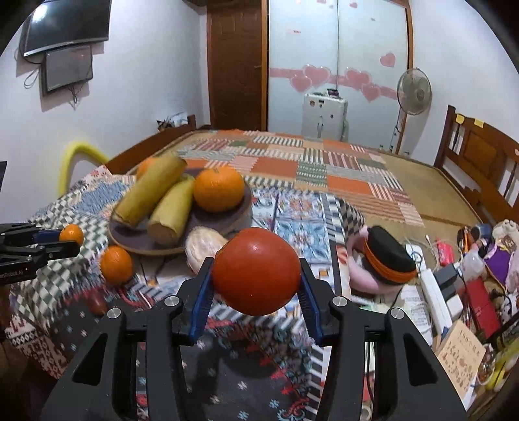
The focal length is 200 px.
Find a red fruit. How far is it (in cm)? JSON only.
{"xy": [256, 269], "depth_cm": 8.8}
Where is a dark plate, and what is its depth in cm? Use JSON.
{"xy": [136, 240], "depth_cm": 19.9}
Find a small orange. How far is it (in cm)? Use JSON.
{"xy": [116, 265], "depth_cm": 14.9}
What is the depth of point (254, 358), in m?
0.12
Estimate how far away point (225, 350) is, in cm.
12.5
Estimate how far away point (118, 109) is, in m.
1.20
